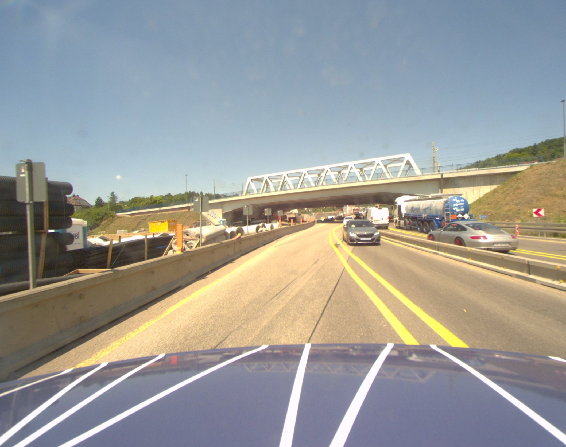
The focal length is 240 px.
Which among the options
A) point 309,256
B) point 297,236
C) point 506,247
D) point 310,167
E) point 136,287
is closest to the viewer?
point 136,287

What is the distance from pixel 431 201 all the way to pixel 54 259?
881 inches

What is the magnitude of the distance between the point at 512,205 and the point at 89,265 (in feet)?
115

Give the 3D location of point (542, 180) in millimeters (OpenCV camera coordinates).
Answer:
(30444, -5054, 25273)

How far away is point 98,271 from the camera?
822cm

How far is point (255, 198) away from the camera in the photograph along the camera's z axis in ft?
195

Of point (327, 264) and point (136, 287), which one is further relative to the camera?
point (327, 264)

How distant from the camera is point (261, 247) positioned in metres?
14.2

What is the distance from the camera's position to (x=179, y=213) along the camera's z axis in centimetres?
6702

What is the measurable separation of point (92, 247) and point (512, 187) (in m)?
40.9

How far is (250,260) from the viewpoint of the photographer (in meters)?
10.2

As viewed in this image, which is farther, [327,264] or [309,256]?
[309,256]

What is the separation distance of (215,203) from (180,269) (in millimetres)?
61877

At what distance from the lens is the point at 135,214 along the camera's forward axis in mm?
80714

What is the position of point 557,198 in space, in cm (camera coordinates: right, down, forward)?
(2813, -259, 2187)

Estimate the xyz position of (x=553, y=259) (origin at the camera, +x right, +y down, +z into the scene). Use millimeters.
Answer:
(9714, 1283, 7699)

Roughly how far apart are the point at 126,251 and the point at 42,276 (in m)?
2.32

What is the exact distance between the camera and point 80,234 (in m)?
12.4

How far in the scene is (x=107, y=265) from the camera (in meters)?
8.45

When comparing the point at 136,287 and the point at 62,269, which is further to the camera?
the point at 62,269

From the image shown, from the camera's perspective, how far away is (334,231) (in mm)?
27040

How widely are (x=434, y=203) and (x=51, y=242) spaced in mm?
21830

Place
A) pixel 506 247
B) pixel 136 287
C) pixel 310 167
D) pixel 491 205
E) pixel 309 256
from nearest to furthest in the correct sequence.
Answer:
pixel 136 287, pixel 506 247, pixel 309 256, pixel 491 205, pixel 310 167
